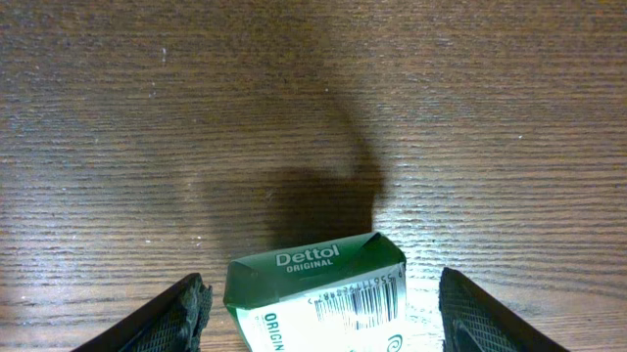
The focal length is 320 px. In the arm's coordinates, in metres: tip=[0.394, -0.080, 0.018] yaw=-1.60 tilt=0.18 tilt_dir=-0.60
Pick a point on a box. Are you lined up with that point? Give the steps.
Box: at (314, 294)
Spot straight below the gripper: (310, 291)
Error right in the image ≈ 0.001 m
Error up in the image ≈ 0.003 m
Image right, in the arm's axes = (cos(yaw), sin(yaw)) = (cos(-1.60), sin(-1.60)) = (-0.029, -1.000)
Image up, in the arm's axes = (-sin(yaw), cos(yaw)) = (1.000, -0.029)
Move = error right · image right + error up · image up = 0.001 · (-0.029, -1.000) + 0.003 · (1.000, -0.029) = (0.003, -0.001) m
Goal = tip + move = (0.394, -0.080) + (0.003, -0.001) = (0.397, -0.081) m
Length of the move = √(0.003² + (-0.001)²) = 0.003 m
Lined up (within 0.02 m)? 0.003 < 0.02, so yes
